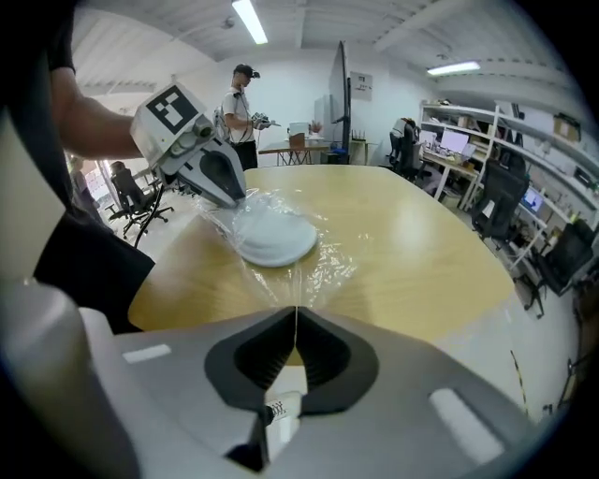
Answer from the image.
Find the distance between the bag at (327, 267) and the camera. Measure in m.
0.156
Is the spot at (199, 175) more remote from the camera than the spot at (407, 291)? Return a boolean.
true
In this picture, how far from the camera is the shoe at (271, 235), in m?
0.180
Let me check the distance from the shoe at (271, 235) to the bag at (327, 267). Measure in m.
0.080
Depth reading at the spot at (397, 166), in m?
1.837
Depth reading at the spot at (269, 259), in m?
0.162
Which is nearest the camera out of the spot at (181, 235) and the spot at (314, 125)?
spot at (181, 235)
